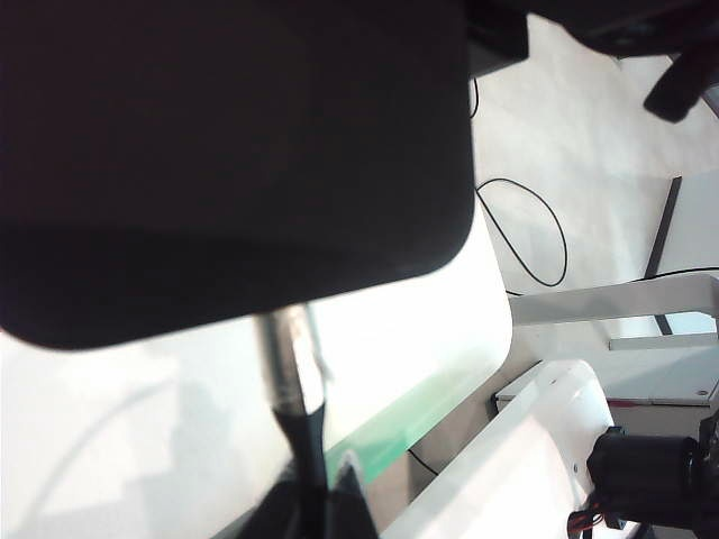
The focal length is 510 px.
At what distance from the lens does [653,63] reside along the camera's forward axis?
299.8 centimetres

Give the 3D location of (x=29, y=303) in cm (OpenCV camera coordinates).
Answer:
(-4.1, 0.4, 6.1)

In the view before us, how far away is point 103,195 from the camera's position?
0.061 m

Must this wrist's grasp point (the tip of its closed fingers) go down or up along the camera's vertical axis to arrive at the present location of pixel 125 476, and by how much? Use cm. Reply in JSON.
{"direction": "down", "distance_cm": 5.2}

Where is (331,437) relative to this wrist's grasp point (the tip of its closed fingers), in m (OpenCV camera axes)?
(-0.013, 0.060, 0.206)

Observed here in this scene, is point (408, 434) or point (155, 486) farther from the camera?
point (408, 434)

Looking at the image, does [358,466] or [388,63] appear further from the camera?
[358,466]

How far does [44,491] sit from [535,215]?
1700 mm

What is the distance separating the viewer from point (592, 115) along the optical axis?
223.6 centimetres

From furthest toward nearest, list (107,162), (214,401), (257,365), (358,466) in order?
(358,466) → (257,365) → (214,401) → (107,162)

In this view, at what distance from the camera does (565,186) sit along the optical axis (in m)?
1.929

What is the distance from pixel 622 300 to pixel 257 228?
811mm

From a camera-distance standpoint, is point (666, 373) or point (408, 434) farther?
point (666, 373)

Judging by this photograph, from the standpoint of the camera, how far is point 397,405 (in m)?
0.342

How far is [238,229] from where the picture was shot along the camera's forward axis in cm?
7.1

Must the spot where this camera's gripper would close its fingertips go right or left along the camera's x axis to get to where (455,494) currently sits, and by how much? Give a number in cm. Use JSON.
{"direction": "right", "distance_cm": 5.6}

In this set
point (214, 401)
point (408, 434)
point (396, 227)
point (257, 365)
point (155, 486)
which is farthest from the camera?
point (408, 434)

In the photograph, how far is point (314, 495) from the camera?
0.086m

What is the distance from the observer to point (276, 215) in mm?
75

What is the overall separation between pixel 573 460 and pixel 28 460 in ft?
1.046

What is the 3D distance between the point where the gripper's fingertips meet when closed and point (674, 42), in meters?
0.121

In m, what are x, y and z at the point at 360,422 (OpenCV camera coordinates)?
(-0.006, 0.095, 0.318)

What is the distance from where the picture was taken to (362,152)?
81 millimetres

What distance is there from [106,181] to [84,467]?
7.82 inches

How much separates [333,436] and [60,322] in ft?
0.839

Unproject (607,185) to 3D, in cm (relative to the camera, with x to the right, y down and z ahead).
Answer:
(102.9, -36.8, 221.5)

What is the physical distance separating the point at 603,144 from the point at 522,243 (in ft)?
3.110
